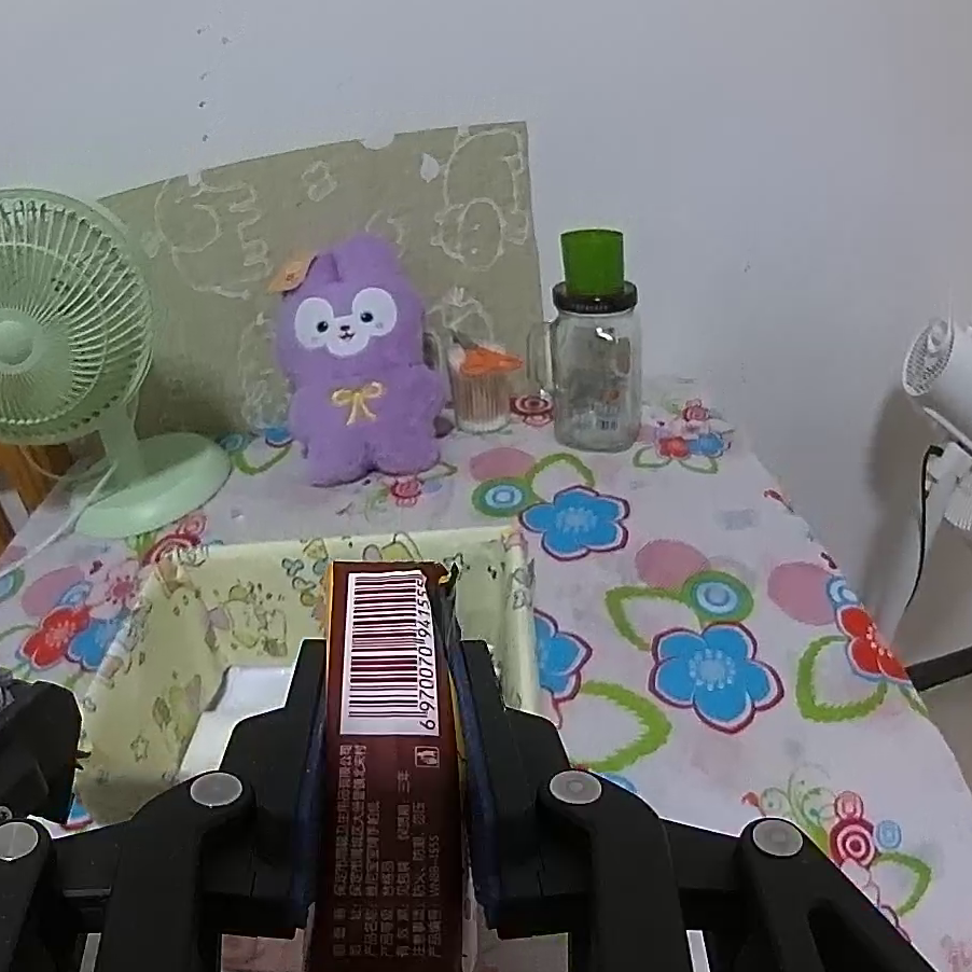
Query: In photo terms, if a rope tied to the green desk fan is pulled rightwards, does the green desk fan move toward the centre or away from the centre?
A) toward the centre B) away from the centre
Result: A
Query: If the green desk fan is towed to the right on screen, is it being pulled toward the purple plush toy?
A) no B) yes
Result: B
